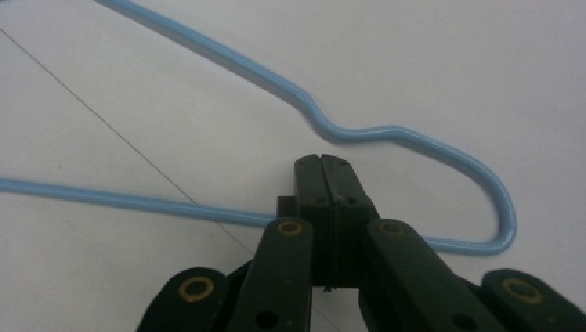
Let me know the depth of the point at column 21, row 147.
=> 4.8 inches
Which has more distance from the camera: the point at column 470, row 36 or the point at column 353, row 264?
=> the point at column 470, row 36
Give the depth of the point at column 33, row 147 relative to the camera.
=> 4.8 inches
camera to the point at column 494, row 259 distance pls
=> 4.1 inches
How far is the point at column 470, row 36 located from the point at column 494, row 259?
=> 3.5 inches
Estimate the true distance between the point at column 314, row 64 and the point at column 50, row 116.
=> 4.4 inches
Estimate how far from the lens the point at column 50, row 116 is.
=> 4.9 inches
